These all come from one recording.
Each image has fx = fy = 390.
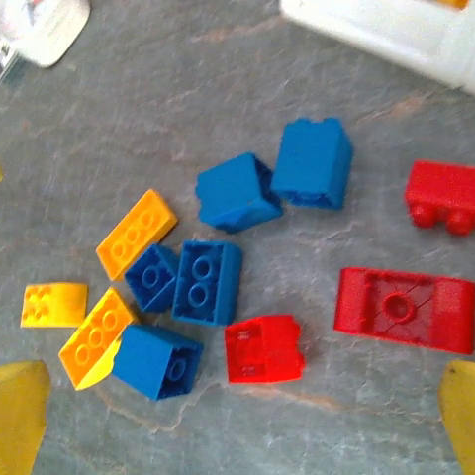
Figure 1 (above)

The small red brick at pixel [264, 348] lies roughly 3.7 inches from the fingertips.
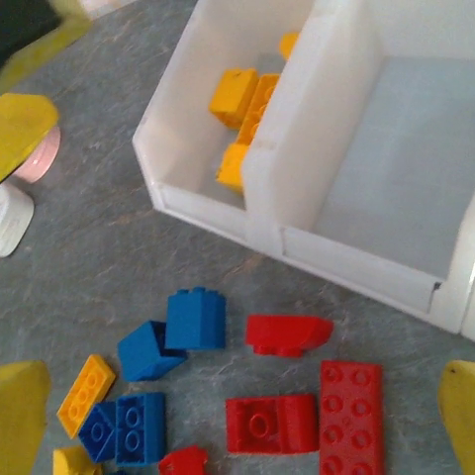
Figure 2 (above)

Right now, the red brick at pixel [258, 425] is 6.7 inches from the gripper tips.
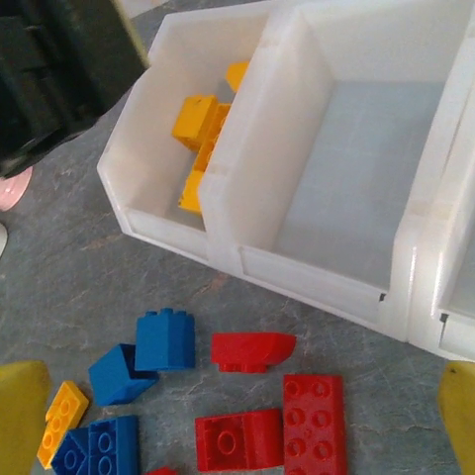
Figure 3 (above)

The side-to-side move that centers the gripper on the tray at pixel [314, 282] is 1.6 inches to the right.
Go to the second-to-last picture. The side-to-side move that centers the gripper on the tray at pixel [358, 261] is 2.5 inches to the right.
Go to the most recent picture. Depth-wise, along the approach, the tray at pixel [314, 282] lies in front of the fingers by 4.6 inches.
